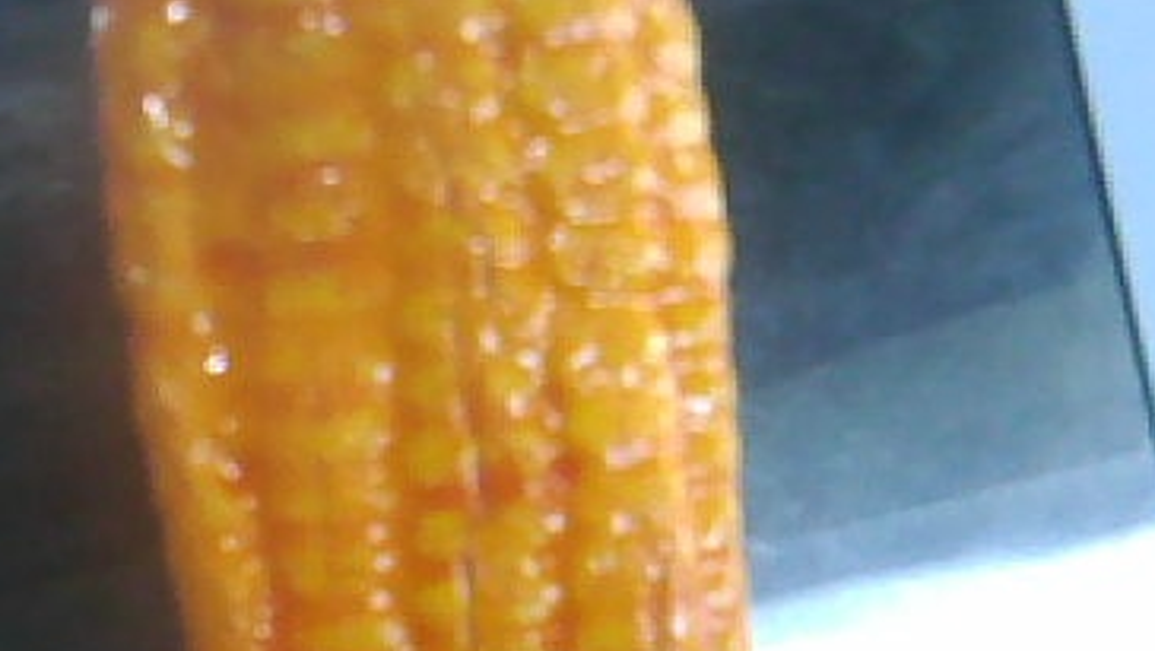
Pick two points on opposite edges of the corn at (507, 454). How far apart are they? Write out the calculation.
Real span ≈ 3.4 cm
Edges: (155, 473), (735, 443)
Span in pixels = √((735 - 155)² + (473 - 443)²) = 581 px
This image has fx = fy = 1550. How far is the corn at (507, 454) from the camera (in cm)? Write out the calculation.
Depth = focal length · real span / span in pixels = 1550 · 3.4 / 581 = 9.1 cm
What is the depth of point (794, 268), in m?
0.166
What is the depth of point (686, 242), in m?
0.092
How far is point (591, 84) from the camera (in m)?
0.089
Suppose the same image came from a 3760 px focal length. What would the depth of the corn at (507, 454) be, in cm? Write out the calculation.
Depth = focal length · real span / span in pixels = 3760 · 3.4 / 581 = 22.0 cm
